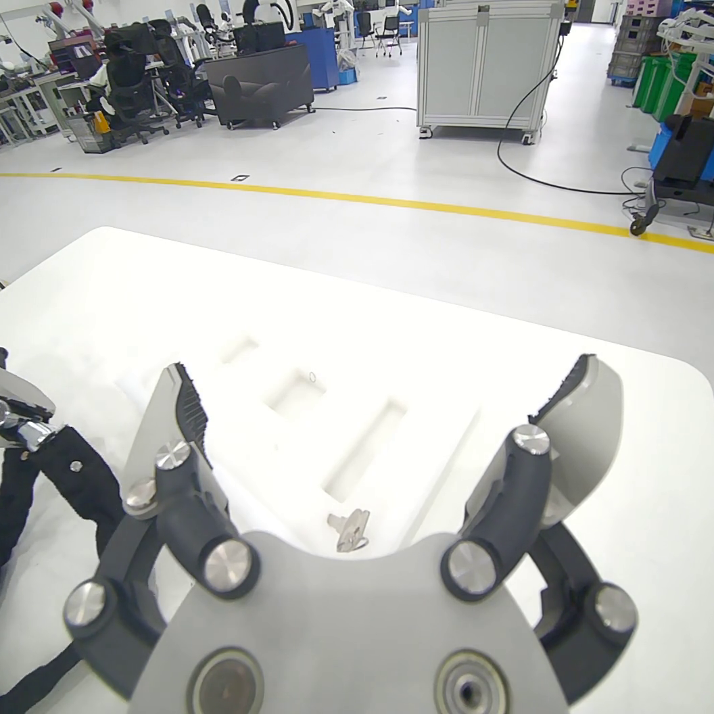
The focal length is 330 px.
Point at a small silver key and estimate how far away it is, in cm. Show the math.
Pixel: (348, 531)
Edge pixels: (348, 516), (354, 550)
Size in pixels = sqrt((354 - 348)^2 + (550 - 516)^2) = 35 px
True size ≈ 2.2 cm
Distance = focal length * true size / size in pixels = 330 * 2.2 / 35 = 20.7 cm
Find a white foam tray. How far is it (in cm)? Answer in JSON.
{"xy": [444, 440], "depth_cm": 24.7}
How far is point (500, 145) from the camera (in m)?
2.454
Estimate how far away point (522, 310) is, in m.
1.253
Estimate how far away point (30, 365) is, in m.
0.412
